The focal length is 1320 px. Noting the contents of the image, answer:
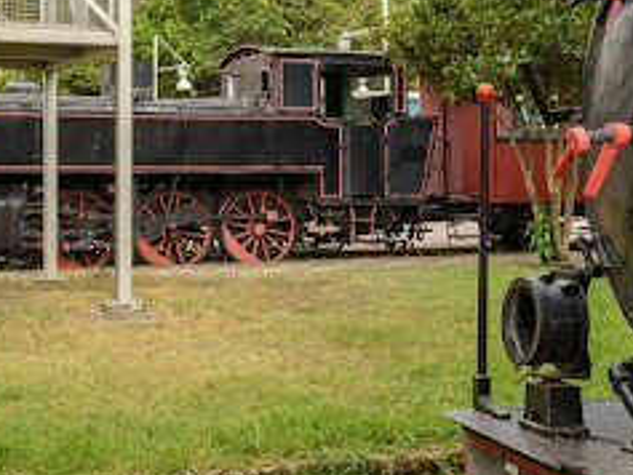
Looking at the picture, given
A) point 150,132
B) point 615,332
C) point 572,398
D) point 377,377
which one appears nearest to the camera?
point 572,398

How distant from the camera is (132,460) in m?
5.56

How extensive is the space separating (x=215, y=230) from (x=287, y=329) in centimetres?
962

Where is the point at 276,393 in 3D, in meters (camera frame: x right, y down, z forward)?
(-0.21, 0.83, 7.04)

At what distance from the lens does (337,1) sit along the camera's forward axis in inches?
1594

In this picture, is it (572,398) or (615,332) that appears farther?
(615,332)

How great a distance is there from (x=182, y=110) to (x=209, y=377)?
11.7 metres

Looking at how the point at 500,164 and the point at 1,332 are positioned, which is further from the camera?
the point at 500,164

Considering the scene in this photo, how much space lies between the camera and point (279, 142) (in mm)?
19394

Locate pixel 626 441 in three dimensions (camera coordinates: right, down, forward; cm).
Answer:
(77, 51, 324)

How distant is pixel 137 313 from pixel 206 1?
30.2 metres

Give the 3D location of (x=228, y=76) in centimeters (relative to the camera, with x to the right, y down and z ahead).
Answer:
(-141, -261, 2158)

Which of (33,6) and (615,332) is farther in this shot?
(33,6)

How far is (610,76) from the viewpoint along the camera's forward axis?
3.16m

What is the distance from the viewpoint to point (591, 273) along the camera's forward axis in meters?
3.27

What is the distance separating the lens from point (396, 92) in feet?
66.6

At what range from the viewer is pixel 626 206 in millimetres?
3111

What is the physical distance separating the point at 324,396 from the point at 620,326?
10.6 ft

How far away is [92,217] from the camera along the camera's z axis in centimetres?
1852

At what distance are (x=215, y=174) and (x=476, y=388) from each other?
15839mm

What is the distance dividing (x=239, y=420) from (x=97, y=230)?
496 inches

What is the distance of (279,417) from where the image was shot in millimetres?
6224

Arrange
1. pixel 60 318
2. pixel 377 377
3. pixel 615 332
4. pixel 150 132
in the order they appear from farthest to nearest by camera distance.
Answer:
pixel 150 132, pixel 60 318, pixel 615 332, pixel 377 377
